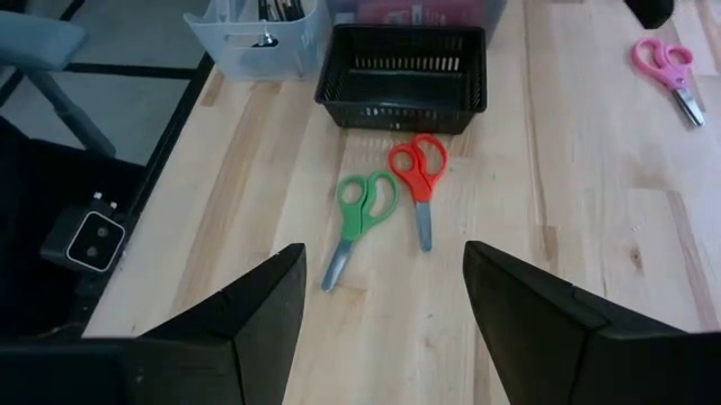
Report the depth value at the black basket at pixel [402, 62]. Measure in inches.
16 inches
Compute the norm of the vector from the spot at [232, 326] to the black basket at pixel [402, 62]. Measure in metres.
0.40 metres
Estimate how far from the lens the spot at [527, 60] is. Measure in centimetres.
41 centimetres
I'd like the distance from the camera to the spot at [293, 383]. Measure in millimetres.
274 millimetres
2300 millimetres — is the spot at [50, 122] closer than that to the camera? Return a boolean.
true
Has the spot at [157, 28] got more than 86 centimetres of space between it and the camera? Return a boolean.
true
